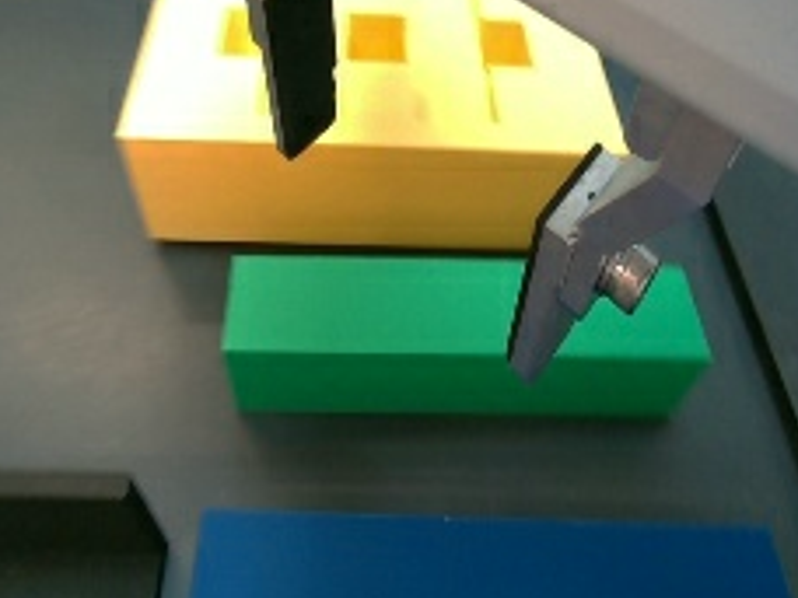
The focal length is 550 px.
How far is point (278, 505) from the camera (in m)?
0.224
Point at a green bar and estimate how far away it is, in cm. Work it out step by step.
Position in the image: (302, 333)
Edges: (225, 332), (701, 338)
Apparent span = sqrt((701 - 225)**2 + (338 - 332)**2) = 476 px
True span ~ 19.6 cm
Distance from the camera = focal length * true span / apparent span = 550 * 19.6 / 476 = 22.6 cm
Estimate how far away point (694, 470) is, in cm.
24.1
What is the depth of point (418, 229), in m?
0.275
